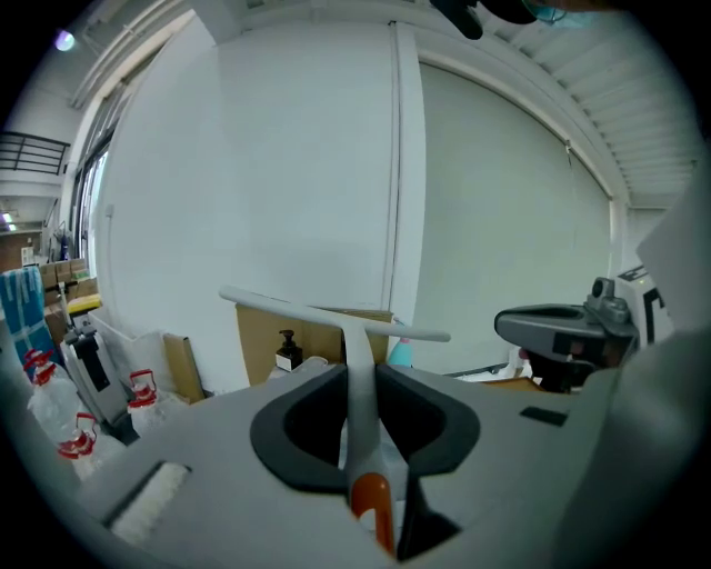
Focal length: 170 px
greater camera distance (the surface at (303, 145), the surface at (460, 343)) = surface at (460, 343)
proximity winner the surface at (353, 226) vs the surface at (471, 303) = surface at (353, 226)
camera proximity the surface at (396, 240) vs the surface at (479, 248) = surface at (396, 240)
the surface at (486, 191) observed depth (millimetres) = 709
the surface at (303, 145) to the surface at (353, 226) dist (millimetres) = 362
